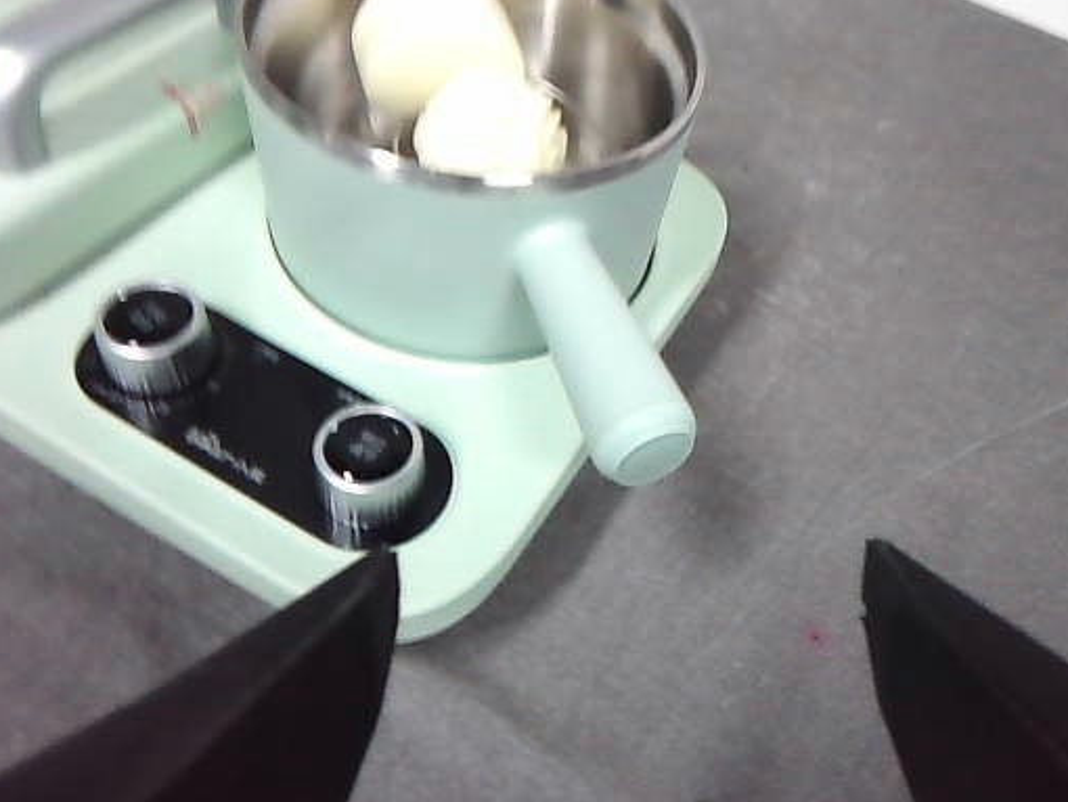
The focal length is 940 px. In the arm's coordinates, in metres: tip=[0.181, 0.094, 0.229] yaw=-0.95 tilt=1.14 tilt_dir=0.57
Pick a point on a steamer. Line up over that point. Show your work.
Steamer: pixel (394, 258)
Going straight down, the gripper lands: below the image
Offset right in the image ~ -0.065 m
Offset up in the image ~ 0.168 m
Image right, in the arm's axes = (cos(yaw), sin(yaw)) = (cos(-0.95), sin(-0.95)) = (0.582, -0.813)
Image up, in the arm's axes = (-sin(yaw), cos(yaw)) = (0.813, 0.582)
Move = offset right * image right + offset up * image up = -0.065 * (0.582, -0.813) + 0.168 * (0.813, 0.582) = (0.099, 0.151) m
Target = tip + move = (0.181, 0.094) + (0.099, 0.151) = (0.280, 0.245) m
Distance to move = sqrt(0.099**2 + 0.151**2) = 0.181 m
Lined up already (within 0.02 m)? 0.181 >= 0.02, so no
